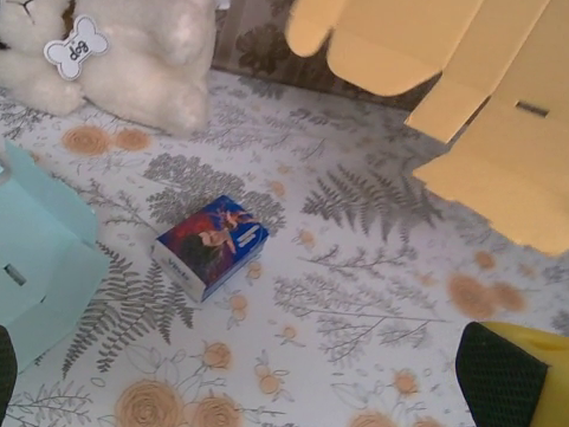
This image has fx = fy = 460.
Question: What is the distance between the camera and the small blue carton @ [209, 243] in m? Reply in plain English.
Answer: I'd say 0.335 m.

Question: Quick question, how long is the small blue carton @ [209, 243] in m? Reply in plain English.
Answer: around 0.077 m

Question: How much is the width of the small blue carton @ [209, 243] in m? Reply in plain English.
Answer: Approximately 0.053 m.

